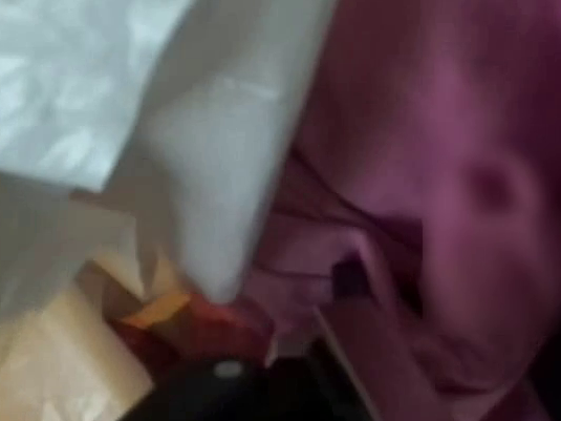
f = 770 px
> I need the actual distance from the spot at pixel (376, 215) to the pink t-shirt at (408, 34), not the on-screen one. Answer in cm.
About 3.6 cm
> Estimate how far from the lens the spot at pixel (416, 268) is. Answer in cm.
About 15.3 cm
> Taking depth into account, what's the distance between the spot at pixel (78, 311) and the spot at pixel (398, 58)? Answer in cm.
About 8.2 cm
